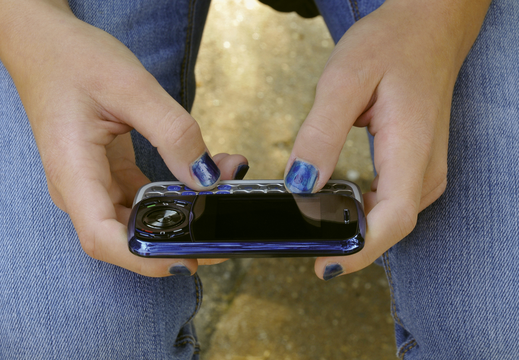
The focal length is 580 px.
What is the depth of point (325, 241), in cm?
25.5
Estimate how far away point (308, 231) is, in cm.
26.2
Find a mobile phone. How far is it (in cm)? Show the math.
Pixel: (246, 221)
Endpoints: (128, 223), (365, 219)
Apparent size = √((365 − 128)² + (223 − 219)²) = 237 px
Real size ≈ 10.8 cm
Depth = focal length × real size ÷ apparent size = 580 × 10.8 ÷ 237 = 26.4 cm
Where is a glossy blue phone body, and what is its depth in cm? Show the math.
Pixel: (246, 246)
Endpoints: (128, 244), (363, 242)
Apparent size = √((363 − 128)² + (244 − 242)²) = 235 px
Real size ≈ 10.3 cm
Depth = focal length × real size ÷ apparent size = 580 × 10.3 ÷ 235 = 25.4 cm
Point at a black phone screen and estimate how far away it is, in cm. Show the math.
Pixel: (273, 216)
Endpoints: (194, 220), (356, 216)
Apparent size = √((356 − 194)² + (220 − 216)²) = 162 px
Real size ≈ 7.5 cm
Depth = focal length × real size ÷ apparent size = 580 × 7.5 ÷ 162 = 26.9 cm
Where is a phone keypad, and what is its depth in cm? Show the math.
Pixel: (241, 190)
Endpoints: (144, 191), (351, 188)
Apparent size = √((351 − 144)² + (191 − 188)²) = 207 px
Real size ≈ 10.2 cm
Depth = focal length × real size ÷ apparent size = 580 × 10.2 ÷ 207 = 28.6 cm
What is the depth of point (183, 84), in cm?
34.1
